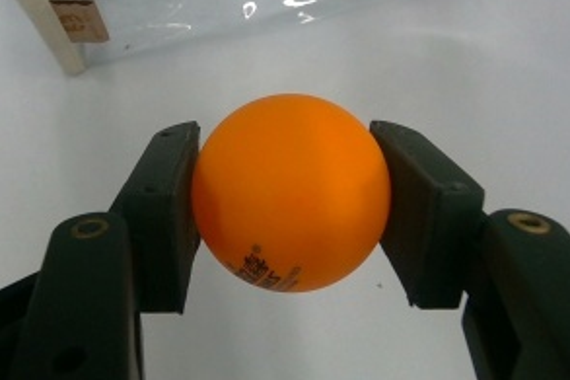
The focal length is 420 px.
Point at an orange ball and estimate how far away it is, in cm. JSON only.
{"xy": [292, 191], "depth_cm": 7.9}
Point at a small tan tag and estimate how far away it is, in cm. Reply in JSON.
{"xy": [78, 14], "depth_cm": 17.8}
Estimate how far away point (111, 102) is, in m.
0.224
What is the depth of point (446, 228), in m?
0.076
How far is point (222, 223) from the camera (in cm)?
8.4
